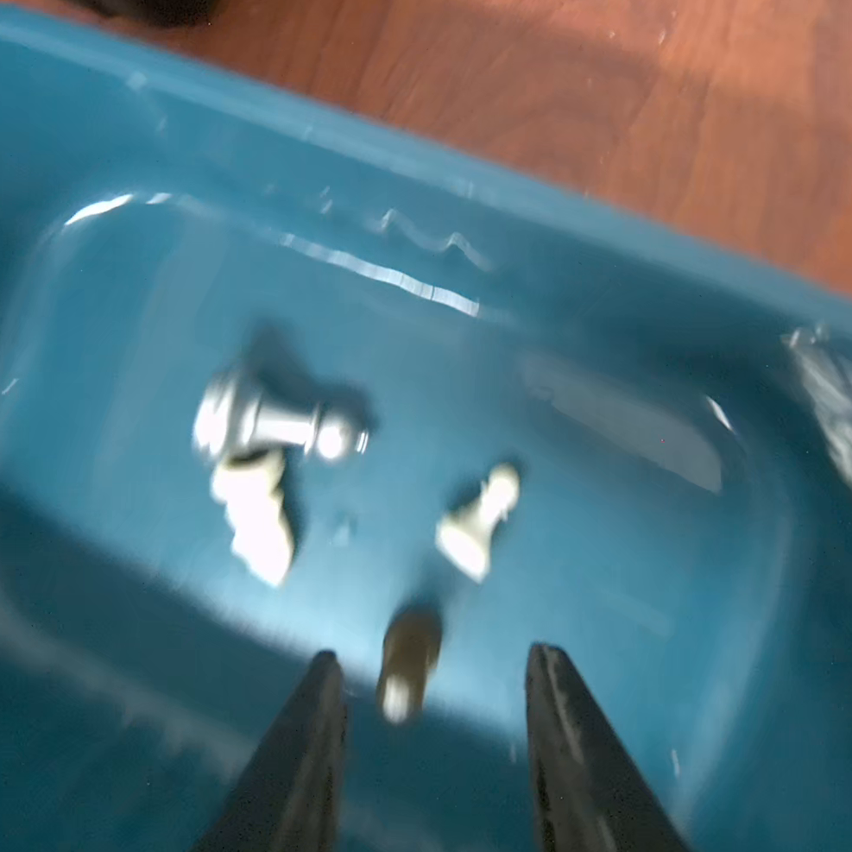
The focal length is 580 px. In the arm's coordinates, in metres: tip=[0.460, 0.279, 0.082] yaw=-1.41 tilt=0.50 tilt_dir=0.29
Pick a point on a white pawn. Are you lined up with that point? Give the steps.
White pawn: at (482, 520)
Where the gripper would land: (465, 566)
Error right in the picture ~ 0.004 m
Error up in the picture ~ 0.012 m
Picture right, in the arm's axes = (cos(yaw), sin(yaw)) = (cos(-1.41), sin(-1.41)) = (0.160, -0.987)
Picture up, in the arm's axes = (-sin(yaw), cos(yaw)) = (0.987, 0.160)
Move = error right * picture right + error up * picture up = 0.004 * (0.160, -0.987) + 0.012 * (0.987, 0.160) = (0.012, -0.002) m
Goal = tip + move = (0.460, 0.279) + (0.012, -0.002) = (0.472, 0.277) m
Length of the move = sqrt(0.012**2 + (-0.002)**2) = 0.012 m
Lined up (within 0.02 m)? 0.012 < 0.02, so yes
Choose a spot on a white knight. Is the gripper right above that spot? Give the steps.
White knight: at (256, 520)
Where the gripper would land: (465, 566)
Error right in the picture ~ -0.057 m
Error up in the picture ~ 0.010 m
Picture right, in the arm's axes = (cos(yaw), sin(yaw)) = (cos(-1.41), sin(-1.41)) = (0.160, -0.987)
Picture up, in the arm's axes = (-sin(yaw), cos(yaw)) = (0.987, 0.160)
Move = error right * picture right + error up * picture up = -0.057 * (0.160, -0.987) + 0.010 * (0.987, 0.160) = (0.001, 0.058) m
Goal = tip + move = (0.460, 0.279) + (0.001, 0.058) = (0.461, 0.337) m
Length of the move = sqrt(0.001**2 + 0.058**2) = 0.058 m
Lined up (within 0.02 m)? 0.058 >= 0.02, so no
